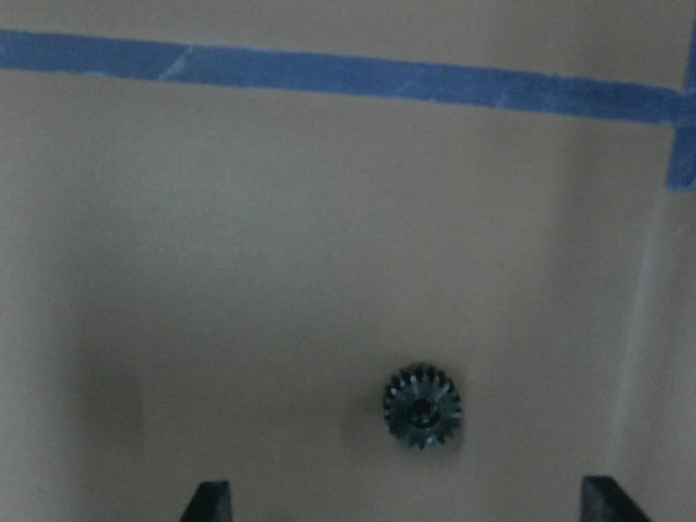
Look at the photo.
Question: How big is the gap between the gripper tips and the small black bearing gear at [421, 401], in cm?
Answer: Approximately 2.5 centimeters.

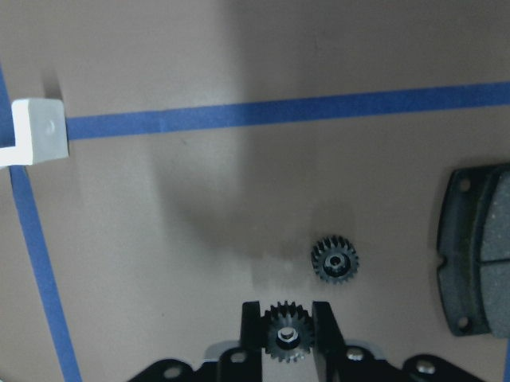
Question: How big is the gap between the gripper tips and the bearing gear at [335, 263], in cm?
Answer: Approximately 3.9 centimeters.

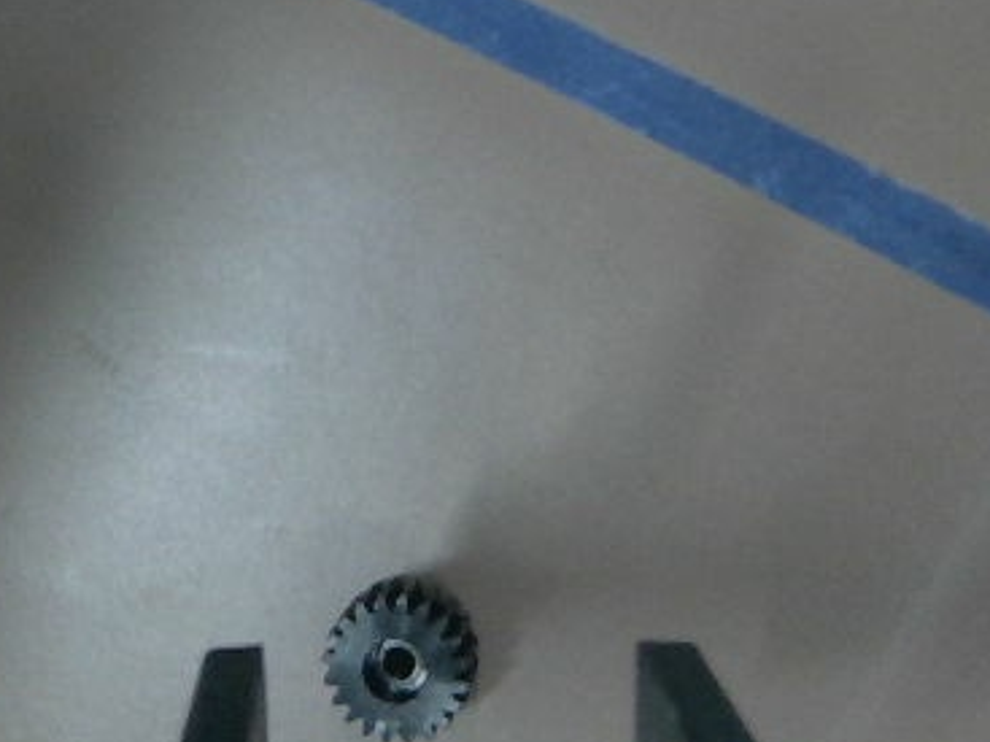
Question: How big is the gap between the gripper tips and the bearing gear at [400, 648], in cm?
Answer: Approximately 2.6 centimeters.

